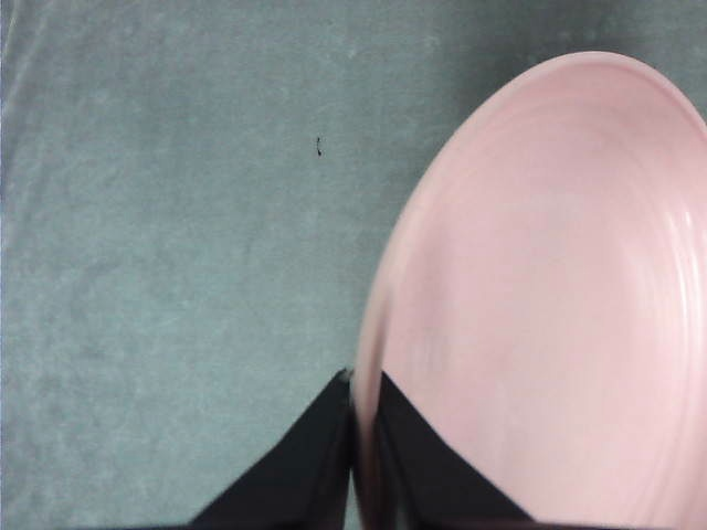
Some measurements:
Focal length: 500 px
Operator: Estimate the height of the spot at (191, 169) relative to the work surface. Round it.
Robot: about 0 in
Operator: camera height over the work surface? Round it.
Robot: about 15 in
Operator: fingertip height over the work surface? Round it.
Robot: about 10 in
